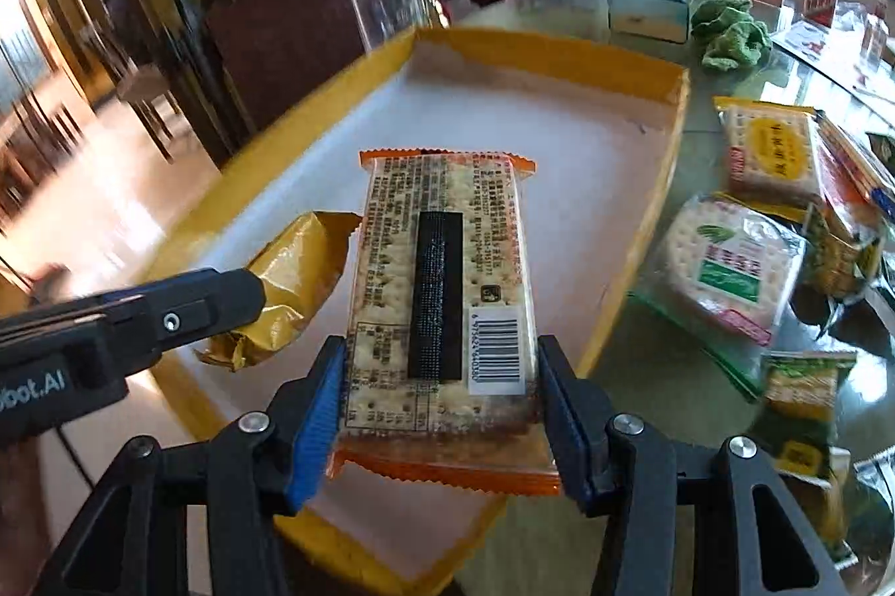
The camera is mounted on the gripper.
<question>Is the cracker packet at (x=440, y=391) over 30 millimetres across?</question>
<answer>Yes.</answer>
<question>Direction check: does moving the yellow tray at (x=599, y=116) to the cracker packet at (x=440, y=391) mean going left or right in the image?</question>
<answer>Left.</answer>
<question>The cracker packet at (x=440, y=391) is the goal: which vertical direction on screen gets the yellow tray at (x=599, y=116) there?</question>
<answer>Down.</answer>
